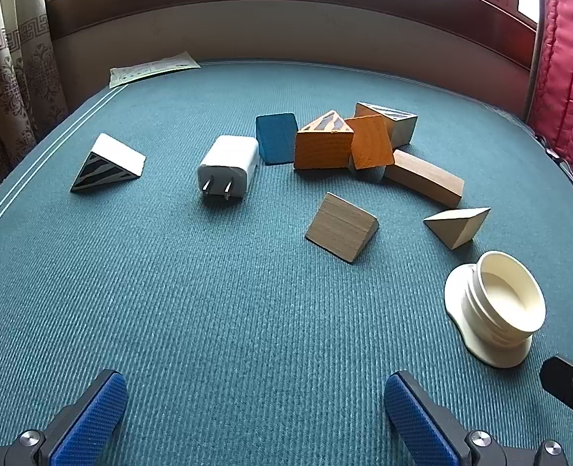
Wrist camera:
Operator: Note to self: check how much farther the white plug charger @ (228, 167) is from the camera than the green table @ (204, 323). Tell me briefly.
Robot: 5.3 centimeters.
Operator: Note to self: check how much farther the brown arch block @ (425, 177) is from the camera than the brown wedge @ (342, 234). Tell me briefly.
Robot: 4.4 centimeters.
Operator: Note to self: check how much farther the paper sheet @ (153, 68) is from the camera than the pale wedge @ (455, 224). Tell me briefly.
Robot: 25.9 centimeters.
Operator: Depth of the white striped wedge @ (109, 164) from the viewer? Tell me briefly.
Robot: Approximately 19.0 centimeters.
Operator: Depth estimate for the blue block @ (277, 137), please. Tell me briefly.
Robot: About 22.2 centimeters.
